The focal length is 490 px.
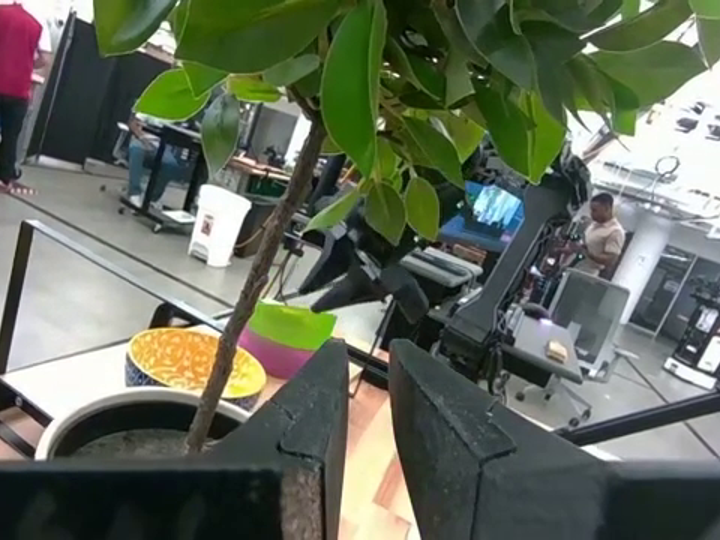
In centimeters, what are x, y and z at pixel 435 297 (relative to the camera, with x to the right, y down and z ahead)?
(17.2, 6.4, 113.6)

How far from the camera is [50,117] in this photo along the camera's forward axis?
15.564 ft

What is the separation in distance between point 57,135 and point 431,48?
5.867 m

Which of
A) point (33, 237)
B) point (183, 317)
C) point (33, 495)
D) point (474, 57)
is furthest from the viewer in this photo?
point (183, 317)

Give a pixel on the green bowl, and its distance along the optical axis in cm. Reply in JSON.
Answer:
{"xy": [290, 324], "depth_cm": 57.8}

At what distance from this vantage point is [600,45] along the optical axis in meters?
0.160

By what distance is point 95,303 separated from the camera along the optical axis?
2.877m

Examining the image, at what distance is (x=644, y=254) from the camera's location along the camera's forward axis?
4.726 metres

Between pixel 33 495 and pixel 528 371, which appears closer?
pixel 33 495

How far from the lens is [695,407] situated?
68.7 centimetres

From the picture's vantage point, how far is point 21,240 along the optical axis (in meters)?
0.361

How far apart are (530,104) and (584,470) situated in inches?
5.62

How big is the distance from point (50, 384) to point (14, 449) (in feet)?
0.190

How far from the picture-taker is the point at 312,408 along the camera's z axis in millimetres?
70

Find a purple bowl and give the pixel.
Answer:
[290, 360]

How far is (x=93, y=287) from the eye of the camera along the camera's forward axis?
310.2 cm

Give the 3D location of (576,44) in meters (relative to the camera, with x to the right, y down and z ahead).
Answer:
(0.066, -0.069, 0.154)

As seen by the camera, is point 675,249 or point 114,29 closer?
point 114,29

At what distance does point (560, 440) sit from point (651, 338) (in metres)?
5.485
